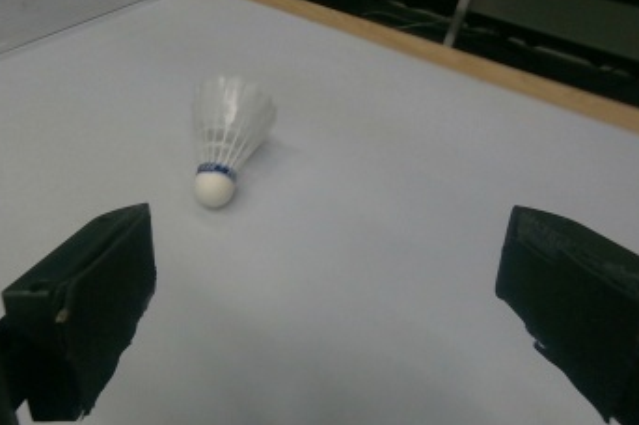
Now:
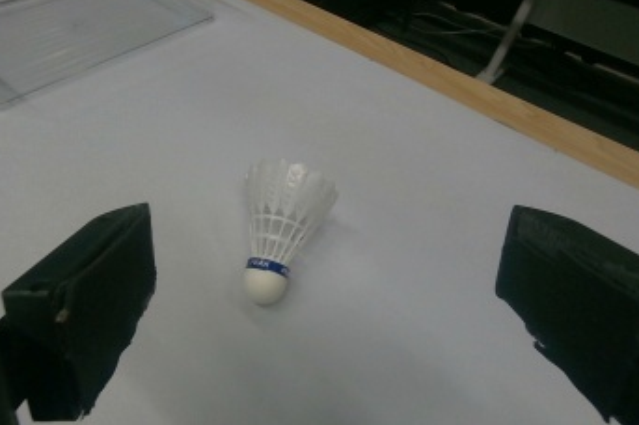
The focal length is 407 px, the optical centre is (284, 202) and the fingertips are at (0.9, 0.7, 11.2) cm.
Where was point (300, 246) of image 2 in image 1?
[246, 155]
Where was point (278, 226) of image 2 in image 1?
[221, 134]
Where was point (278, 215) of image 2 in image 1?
[220, 124]
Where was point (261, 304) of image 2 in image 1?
[213, 208]
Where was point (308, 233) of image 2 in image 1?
[251, 142]
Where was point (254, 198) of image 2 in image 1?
[198, 114]
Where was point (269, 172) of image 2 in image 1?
[209, 88]
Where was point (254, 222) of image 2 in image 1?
[200, 136]
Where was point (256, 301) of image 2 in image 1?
[208, 205]
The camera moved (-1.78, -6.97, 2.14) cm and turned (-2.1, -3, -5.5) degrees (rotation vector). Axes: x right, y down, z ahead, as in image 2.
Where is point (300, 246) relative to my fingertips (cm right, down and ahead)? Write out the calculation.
Same point in image 1: (246, 155)
Lens distortion: small
With the camera's turn undone = (246, 155) rotated by (2.1, 3, 5.5) degrees = (273, 138)
Parallax in y = 138 - 246 = -108 px
Pixels from centre = 138 - 202 = -64 px
Depth = (focal length * move down - pixels from centre * move ahead) / parallax = (407 * (-6.97) - (-64) * 2.14) / (-108) = (-2836.79 - (-136.96)) / (-108) = -2699.83 / (-108) = 25.0 cm
Right of the camera = (x - centre x) * depth / focal length = (300 - 284) * 25.0 / 407 = 1.0 cm
Down from the camera = (y - centre y) * depth / focal length = (246 - 202) * 25.0 / 407 = 2.7 cm
From the fingertips = (right, down, depth) - fingertips = (1.0, 2.7, 25.0) - (0.9, 0.7, 11.2) = (0.1, 2.0, 13.8) cm
Between the fingers? no
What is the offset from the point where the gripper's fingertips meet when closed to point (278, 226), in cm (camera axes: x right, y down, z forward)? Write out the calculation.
Same point in image 1: (221, 134)
Lens distortion: small
With the camera's turn undone = (221, 134) rotated by (2.1, 3, 5.5) degrees = (250, 114)
Parallax in y = 114 - 226 = -112 px
Pixels from centre = 114 - 202 = -88 px
Depth = (focal length * move down - pixels from centre * move ahead) / parallax = (407 * (-6.97) - (-88) * 2.14) / (-112) = (-2836.79 - (-188.32)) / (-112) = -2648.47 / (-112) = 23.6 cm
Right of the camera = (x - centre x) * depth / focal length = (278 - 284) * 23.6 / 407 = -0.3 cm
Down from the camera = (y - centre y) * depth / focal length = (226 - 202) * 23.6 / 407 = 1.4 cm
From the fingertips = (right, down, depth) - fingertips = (-0.3, 1.4, 23.6) - (0.9, 0.7, 11.2) = (-1.2, 0.7, 12.4) cm
Between the fingers? no
